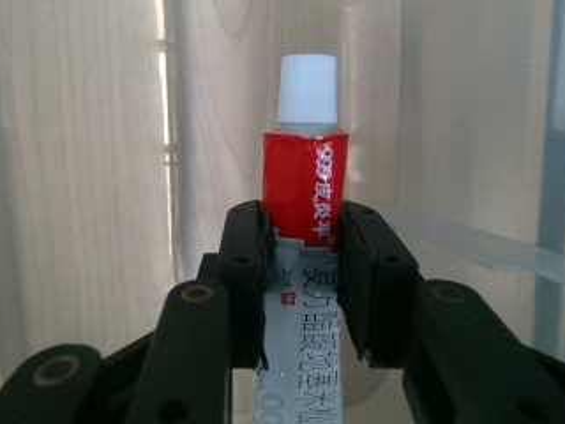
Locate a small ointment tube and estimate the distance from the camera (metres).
(306, 177), 0.094 meters
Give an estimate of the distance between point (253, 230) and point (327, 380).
Roughly 0.045 meters
